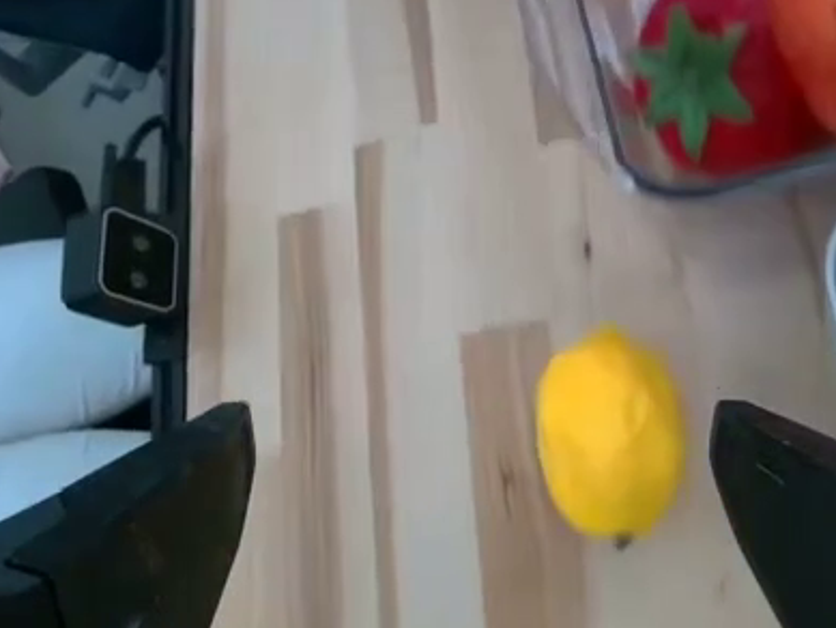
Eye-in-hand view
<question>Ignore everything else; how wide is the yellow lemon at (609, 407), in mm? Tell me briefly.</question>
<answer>About 44 mm.</answer>
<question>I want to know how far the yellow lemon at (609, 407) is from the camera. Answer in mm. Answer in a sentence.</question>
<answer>That's 212 mm.</answer>
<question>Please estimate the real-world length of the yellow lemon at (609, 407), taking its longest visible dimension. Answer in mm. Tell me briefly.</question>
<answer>Roughly 68 mm at its longest.</answer>
